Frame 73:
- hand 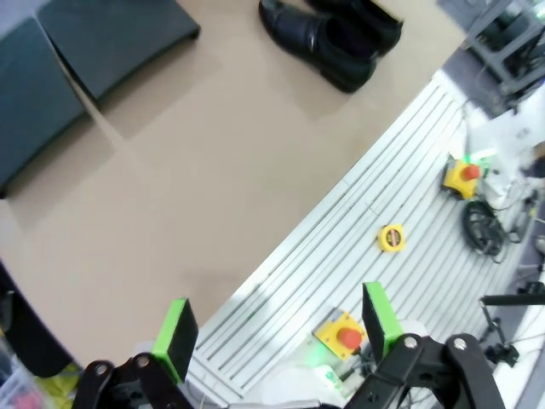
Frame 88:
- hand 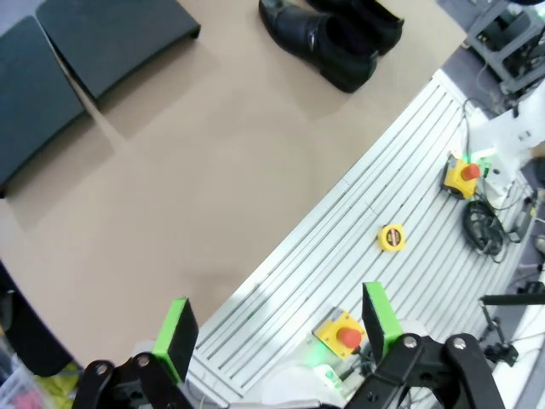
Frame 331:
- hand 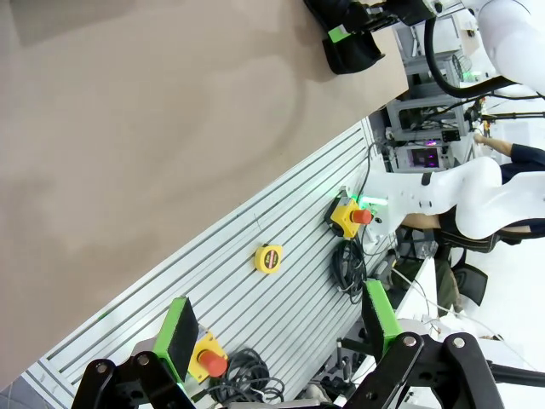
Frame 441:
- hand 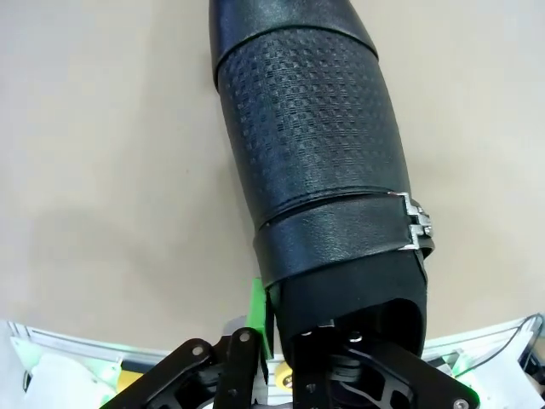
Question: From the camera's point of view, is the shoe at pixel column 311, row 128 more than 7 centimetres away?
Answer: Yes

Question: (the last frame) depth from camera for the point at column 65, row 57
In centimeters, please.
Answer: 14

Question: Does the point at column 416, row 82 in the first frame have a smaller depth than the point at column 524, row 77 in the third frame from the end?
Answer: Yes

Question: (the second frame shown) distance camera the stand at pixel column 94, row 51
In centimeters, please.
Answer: 39

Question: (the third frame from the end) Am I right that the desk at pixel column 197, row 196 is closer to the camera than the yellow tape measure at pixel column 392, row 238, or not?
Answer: Yes

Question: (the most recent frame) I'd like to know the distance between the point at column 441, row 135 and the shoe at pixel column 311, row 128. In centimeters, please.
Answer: 12

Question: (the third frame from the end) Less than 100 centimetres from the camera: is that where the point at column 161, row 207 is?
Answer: Yes

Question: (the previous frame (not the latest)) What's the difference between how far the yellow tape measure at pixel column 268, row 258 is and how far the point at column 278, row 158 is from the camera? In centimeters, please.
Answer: 16

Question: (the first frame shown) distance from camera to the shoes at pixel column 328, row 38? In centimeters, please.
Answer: 51

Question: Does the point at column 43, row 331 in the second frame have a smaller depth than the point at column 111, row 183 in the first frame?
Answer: No

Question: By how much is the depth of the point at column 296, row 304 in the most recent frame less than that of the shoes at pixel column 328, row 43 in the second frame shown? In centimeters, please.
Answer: 37

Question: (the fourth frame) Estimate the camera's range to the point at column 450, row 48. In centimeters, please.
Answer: 16

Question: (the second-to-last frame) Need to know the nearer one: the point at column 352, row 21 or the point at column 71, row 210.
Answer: point at column 71, row 210

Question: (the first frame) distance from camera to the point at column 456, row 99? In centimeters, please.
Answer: 79

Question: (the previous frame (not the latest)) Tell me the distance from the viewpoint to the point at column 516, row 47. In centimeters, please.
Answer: 26

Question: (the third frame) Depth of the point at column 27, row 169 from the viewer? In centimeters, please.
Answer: 24

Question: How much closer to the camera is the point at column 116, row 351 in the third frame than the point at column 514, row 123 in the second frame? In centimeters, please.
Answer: 15

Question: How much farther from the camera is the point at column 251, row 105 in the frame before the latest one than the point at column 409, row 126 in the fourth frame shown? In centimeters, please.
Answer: 25

